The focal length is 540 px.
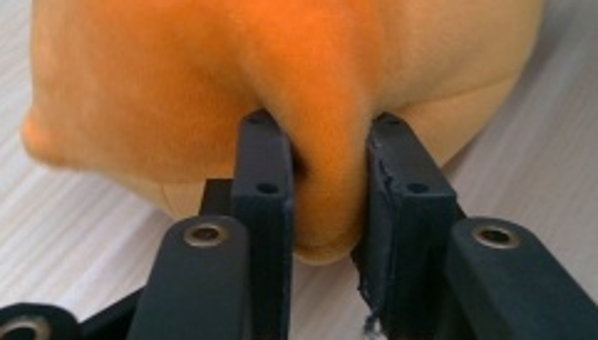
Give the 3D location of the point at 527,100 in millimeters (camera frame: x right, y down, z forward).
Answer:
(76, -24, 182)

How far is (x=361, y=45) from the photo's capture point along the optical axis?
0.284ft

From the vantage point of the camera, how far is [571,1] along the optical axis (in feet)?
0.684

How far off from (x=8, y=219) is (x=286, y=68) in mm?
152

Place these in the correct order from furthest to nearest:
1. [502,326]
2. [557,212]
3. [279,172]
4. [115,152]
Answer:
[557,212] > [115,152] > [279,172] > [502,326]

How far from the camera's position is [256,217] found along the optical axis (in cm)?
7.5

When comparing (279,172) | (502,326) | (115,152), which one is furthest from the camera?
(115,152)

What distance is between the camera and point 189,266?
0.064 meters

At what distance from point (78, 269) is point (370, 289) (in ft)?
0.389

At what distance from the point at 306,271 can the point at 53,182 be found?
10.5 cm

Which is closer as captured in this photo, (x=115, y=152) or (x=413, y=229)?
(x=413, y=229)

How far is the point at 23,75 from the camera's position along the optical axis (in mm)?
245

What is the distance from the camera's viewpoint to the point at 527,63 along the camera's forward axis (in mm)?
192

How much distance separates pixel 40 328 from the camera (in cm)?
5.8

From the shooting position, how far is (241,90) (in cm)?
9.3

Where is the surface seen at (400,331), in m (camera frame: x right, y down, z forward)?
(0.015, 0.024, 0.083)

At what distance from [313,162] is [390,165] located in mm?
13

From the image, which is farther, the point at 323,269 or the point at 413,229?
the point at 323,269

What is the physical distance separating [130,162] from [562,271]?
0.081 metres

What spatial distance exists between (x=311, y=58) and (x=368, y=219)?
2.9 cm

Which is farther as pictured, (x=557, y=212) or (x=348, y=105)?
(x=557, y=212)

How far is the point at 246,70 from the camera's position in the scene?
0.089m

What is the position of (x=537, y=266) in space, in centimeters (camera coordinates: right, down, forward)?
(2.8, 1.1, 6.6)
